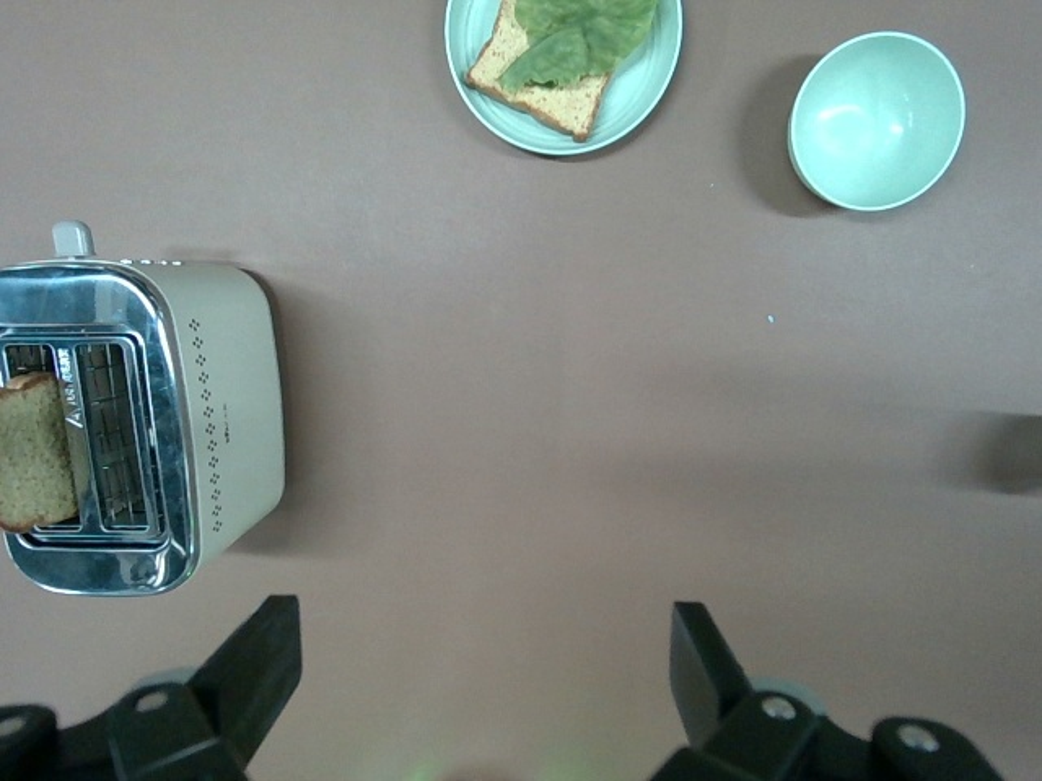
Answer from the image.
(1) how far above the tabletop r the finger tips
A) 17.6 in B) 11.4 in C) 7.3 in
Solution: A) 17.6 in
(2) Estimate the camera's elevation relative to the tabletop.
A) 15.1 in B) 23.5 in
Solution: B) 23.5 in
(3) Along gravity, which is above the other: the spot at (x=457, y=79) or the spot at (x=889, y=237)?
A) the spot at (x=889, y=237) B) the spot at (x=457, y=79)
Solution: B) the spot at (x=457, y=79)
